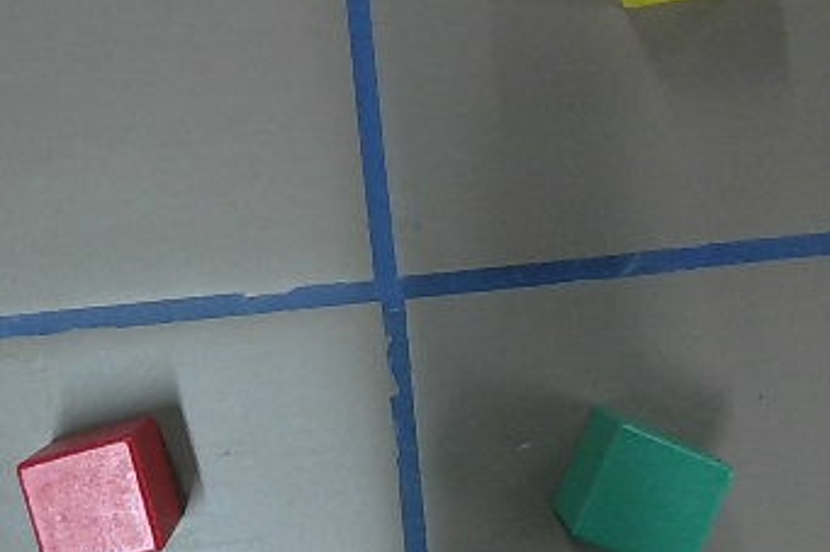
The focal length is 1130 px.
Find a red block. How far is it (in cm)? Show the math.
Location: (103, 494)
Edges: (32, 517), (175, 477)
Size in pixels = sqrt((175 - 32)**2 + (517 - 477)**2) = 148 px
Actual size ~ 6.4 cm
Depth = focal length * actual size / size in pixels = 1130 * 6.4 / 148 = 48.9 cm
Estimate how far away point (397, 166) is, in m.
0.482
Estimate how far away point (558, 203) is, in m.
0.481
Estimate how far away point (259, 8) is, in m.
0.478
